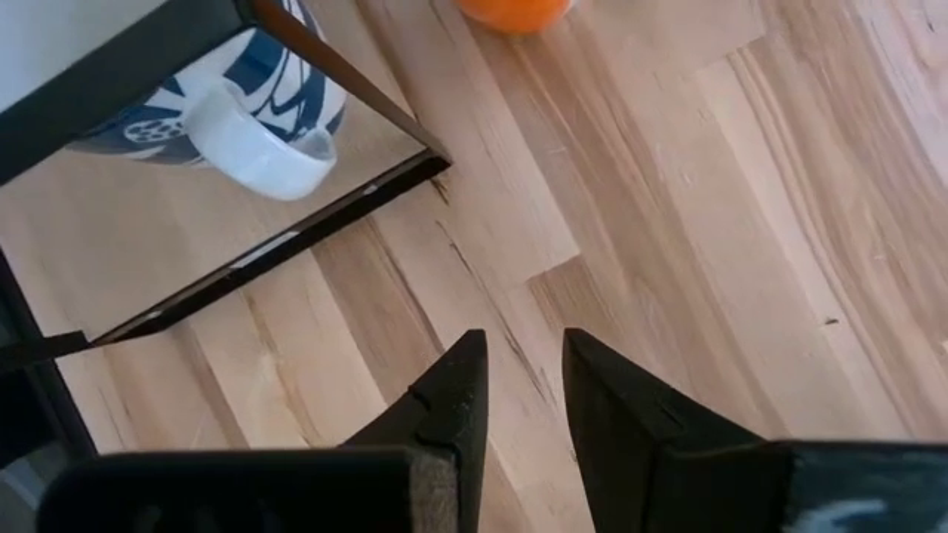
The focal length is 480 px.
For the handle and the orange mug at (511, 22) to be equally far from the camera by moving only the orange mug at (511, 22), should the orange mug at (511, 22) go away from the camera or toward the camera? toward the camera
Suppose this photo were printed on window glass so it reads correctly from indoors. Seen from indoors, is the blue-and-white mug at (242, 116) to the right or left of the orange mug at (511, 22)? left
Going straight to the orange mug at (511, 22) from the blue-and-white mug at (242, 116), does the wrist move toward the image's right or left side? right
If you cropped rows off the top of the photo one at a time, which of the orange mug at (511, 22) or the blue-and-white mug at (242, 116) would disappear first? the orange mug
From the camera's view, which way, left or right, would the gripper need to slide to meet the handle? left
